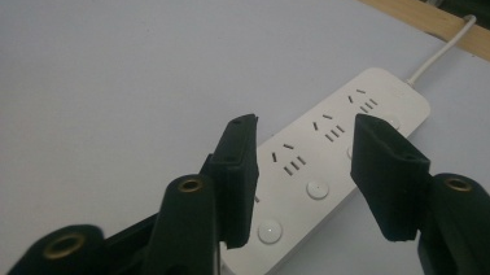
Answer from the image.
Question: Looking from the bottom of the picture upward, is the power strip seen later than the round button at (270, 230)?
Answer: Yes

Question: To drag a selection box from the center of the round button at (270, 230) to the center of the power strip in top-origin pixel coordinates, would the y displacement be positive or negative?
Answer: Negative

